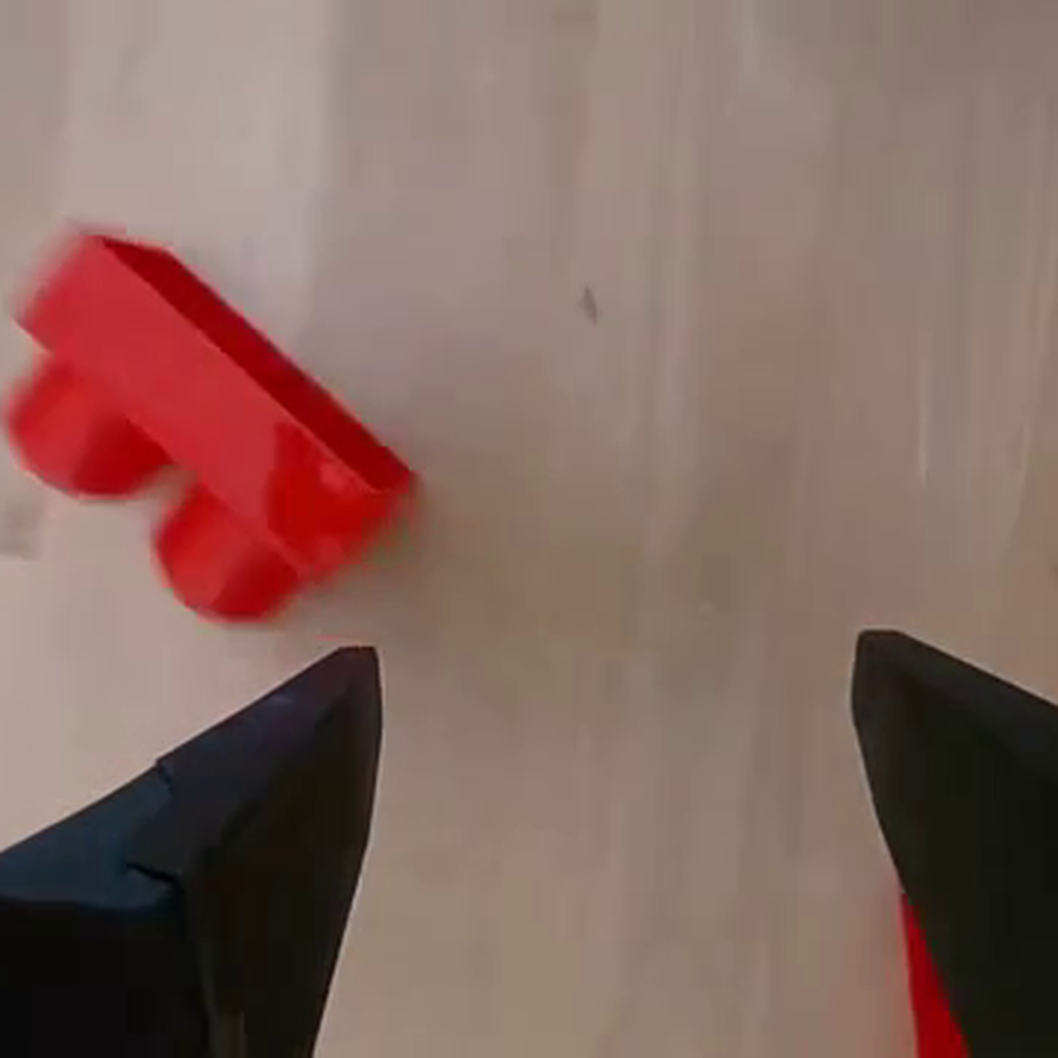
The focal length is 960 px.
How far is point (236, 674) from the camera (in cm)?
17.3
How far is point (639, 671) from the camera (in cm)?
17.6
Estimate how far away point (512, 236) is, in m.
0.168
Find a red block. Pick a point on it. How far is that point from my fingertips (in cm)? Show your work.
Where the fingertips would meet: pixel (598, 706), depth: about 11.0 cm
Red block: pixel (160, 392), depth: about 13.9 cm
Forward = object depth - fingertip depth = 13.9 - 11.0 = 2.9 cm
Right of the fingertips: about -6.1 cm
Down from the fingertips: about -4.1 cm
Straight-line distance = sqrt(forward^2 + right^2 + down^2) = sqrt(2.9^2 + (-6.1)^2 + (-4.1)^2) = 7.9 cm
